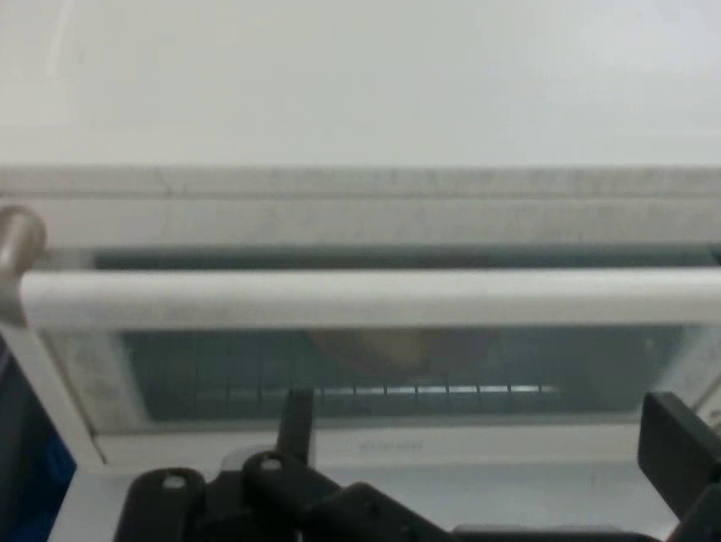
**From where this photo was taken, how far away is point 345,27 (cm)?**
36.5

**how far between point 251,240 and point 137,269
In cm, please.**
5.6

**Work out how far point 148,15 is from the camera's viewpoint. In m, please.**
0.363

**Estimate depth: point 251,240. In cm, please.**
33.2

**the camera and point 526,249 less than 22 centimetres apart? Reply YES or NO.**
NO

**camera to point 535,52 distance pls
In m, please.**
0.360

